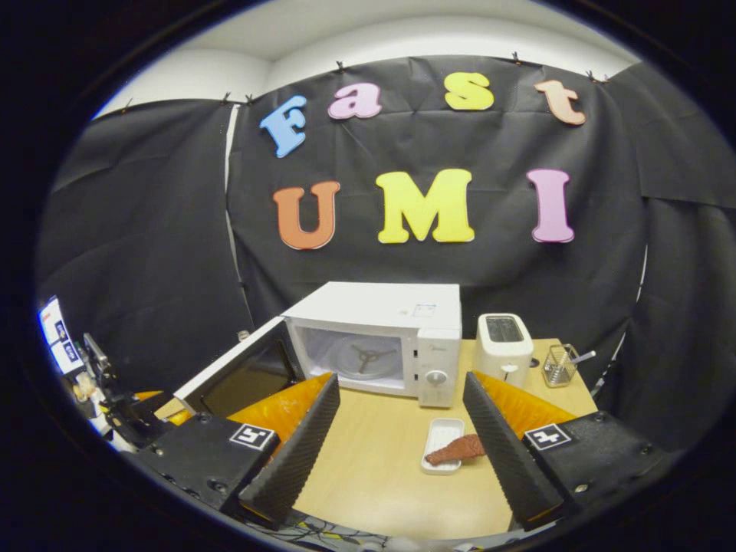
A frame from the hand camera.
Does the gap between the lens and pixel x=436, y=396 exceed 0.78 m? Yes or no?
no
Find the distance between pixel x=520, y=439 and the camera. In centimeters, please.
6.2 cm
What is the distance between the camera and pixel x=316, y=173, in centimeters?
95.3 cm
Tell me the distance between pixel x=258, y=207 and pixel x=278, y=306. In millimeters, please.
561 mm
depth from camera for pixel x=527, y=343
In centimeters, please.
45.4 cm
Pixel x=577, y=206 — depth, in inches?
24.0 in
